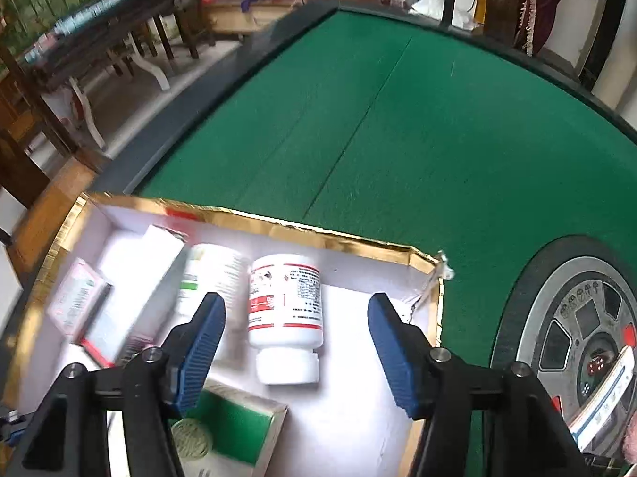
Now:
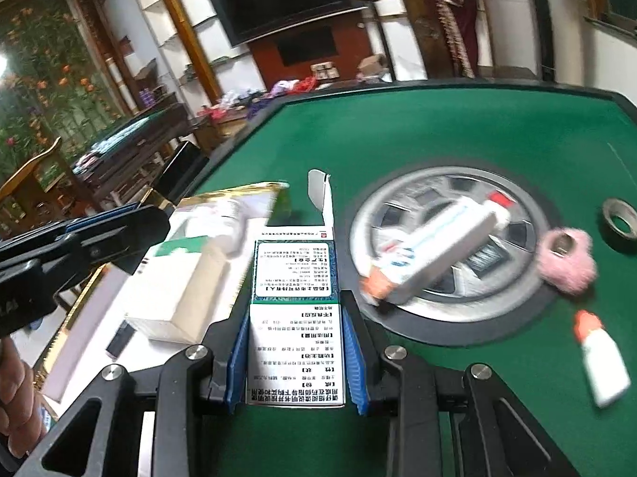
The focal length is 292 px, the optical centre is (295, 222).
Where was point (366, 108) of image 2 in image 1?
[476, 70]
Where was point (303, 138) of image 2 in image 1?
[391, 86]
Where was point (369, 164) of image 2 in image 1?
[523, 210]
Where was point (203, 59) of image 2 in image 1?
out of view
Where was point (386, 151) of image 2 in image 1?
[536, 187]
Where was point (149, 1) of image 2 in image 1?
out of view
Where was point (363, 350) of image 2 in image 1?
on the gripper
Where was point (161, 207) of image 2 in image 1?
moved
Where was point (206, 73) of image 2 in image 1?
out of view
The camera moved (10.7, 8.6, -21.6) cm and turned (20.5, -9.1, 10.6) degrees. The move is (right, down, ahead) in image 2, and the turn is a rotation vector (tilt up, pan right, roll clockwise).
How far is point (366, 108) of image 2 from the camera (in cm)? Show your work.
Match in image 1: (476, 70)
Lens distortion: too large to triangulate
Depth by eye: about 51.0 cm
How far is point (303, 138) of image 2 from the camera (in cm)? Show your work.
Match in image 1: (391, 86)
Lens distortion: too large to triangulate
Depth by eye: about 48.9 cm
